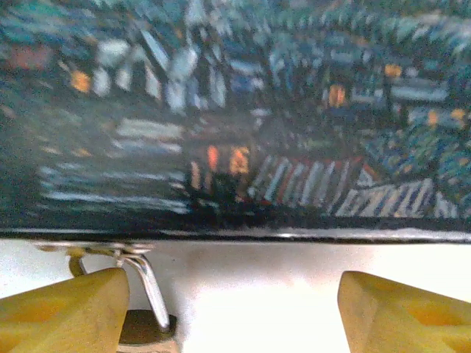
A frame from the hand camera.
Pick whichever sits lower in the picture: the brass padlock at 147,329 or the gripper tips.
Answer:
The brass padlock at 147,329
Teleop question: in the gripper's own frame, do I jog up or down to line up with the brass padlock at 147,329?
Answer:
Down
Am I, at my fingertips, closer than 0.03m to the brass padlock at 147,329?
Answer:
No
